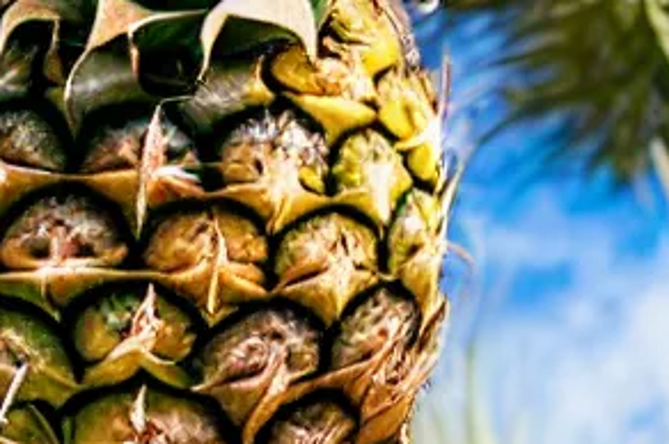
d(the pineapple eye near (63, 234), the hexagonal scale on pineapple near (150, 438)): 4.6 centimeters
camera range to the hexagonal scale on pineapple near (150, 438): 47.3 centimeters
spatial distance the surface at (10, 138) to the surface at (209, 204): 4.4 centimeters
